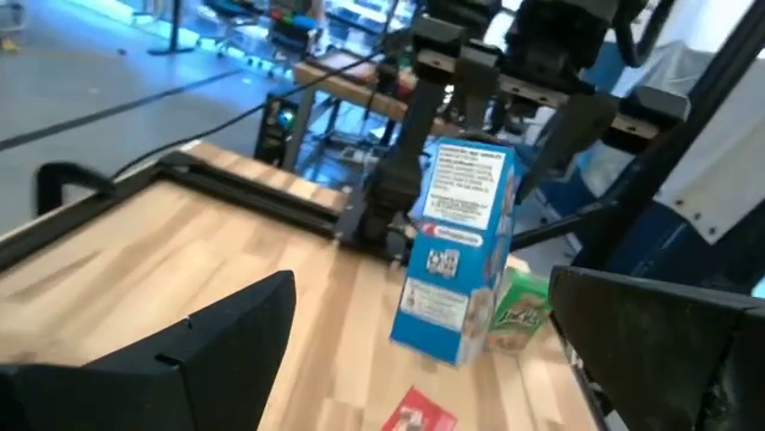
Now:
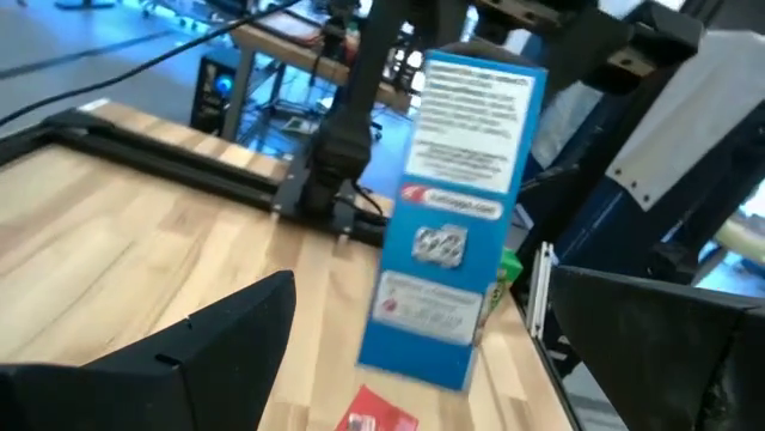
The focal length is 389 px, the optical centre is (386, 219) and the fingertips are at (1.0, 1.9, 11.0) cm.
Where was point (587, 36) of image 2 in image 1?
[581, 115]
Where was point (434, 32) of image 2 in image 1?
[463, 114]
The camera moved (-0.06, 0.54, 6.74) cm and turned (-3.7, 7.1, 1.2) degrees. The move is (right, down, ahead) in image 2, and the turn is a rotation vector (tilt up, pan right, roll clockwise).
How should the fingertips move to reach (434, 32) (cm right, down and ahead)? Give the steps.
Match in image 1: (463, 114)
Lens distortion: small
Without the rotation = (463, 114) rotated by (3.7, -7.1, -1.2) degrees = (412, 87)
Disparity in y = 87 − 32 = 55 px
Pixels from centre = 87 − 219 = -132 px
Depth = (focal length × move down − pixels from centre × move ahead) ÷ disparity = (389 × 0.54 − (-132) × 6.74) ÷ 55 = (210.06 − (-889.68)) ÷ 55 = 1099.74 ÷ 55 = 20.0 cm
Right of the camera = (x − centre x) × depth ÷ focal length = (434 − 386) × 20.0 ÷ 389 = 2.5 cm
Down from the camera = (y − centre y) × depth ÷ focal length = (32 − 219) × 20.0 ÷ 389 = -9.6 cm
From the fingertips = (right, down, depth) − fingertips = (2.5, -9.6, 20.0) − (1.0, 1.9, 11.0) = (1.5, -11.5, 9.0) cm
If I closed now, would that point be between the fingertips? no
